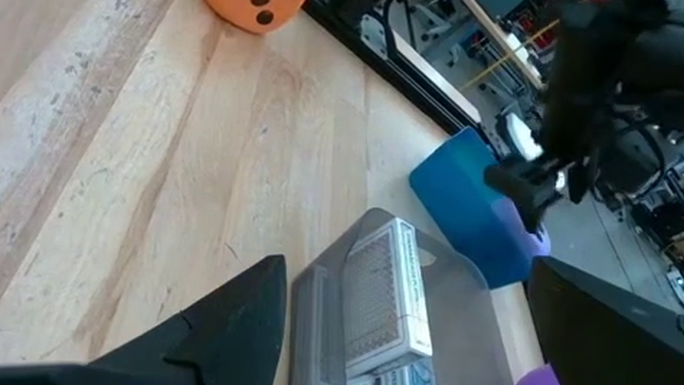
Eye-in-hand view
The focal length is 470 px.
From the camera, how far is pixel x=133, y=313? I need it in cm. Roughly is fine.
25 cm
How far is pixel x=680, y=219 from me, looking through this camera? I need it in cm. Roughly is fine.
436 cm
Next: pixel x=437, y=244 or pixel x=631, y=248, which is closer to the camera?
pixel x=437, y=244
How far are pixel x=261, y=45 and pixel x=631, y=248 from each other? I need it in cm. Roughly is fine.
510 cm
dist pixel x=133, y=313 to pixel x=313, y=375? I need it in cm. Roughly is fine.
11 cm
What distance is pixel x=313, y=375 from the camera at? I need it in cm. Roughly is fine.
28 cm
Does pixel x=520, y=75 or pixel x=261, y=45 sit farther from the camera?
pixel x=520, y=75
